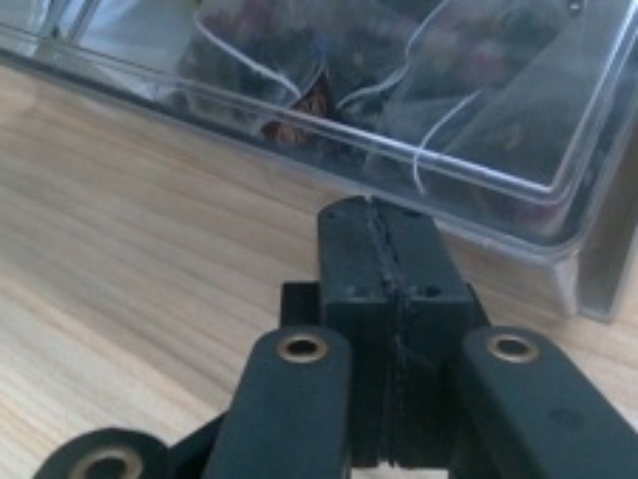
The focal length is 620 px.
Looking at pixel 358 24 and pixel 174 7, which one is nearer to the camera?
pixel 358 24

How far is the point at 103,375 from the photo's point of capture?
184 mm

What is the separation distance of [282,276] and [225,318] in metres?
0.022

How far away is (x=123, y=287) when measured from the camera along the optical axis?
8.04 inches

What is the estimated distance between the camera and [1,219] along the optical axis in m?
0.237

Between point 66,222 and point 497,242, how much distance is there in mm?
182

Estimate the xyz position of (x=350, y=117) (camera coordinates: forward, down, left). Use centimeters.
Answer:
(14.2, -2.8, -0.7)

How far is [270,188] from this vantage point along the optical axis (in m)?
0.222

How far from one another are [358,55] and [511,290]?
8.1 centimetres

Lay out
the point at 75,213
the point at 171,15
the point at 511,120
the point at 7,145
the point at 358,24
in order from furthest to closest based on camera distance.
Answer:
the point at 7,145 > the point at 75,213 > the point at 171,15 > the point at 358,24 > the point at 511,120

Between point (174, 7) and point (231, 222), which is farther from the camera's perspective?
point (231, 222)

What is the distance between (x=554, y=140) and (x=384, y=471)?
0.291 feet

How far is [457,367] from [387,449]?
19 millimetres

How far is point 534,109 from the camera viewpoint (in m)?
0.124

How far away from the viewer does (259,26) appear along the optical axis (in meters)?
0.142

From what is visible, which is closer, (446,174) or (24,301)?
(446,174)

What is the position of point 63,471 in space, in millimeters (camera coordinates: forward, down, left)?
(57, 21, 23)

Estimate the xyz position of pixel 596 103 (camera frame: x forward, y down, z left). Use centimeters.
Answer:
(9.2, -2.1, -4.2)

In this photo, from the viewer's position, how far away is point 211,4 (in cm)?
14.9

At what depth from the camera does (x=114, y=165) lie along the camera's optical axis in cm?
24.6

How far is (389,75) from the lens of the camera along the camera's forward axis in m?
0.146

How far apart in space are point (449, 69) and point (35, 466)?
14.9cm

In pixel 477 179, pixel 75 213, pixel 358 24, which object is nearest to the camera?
pixel 477 179
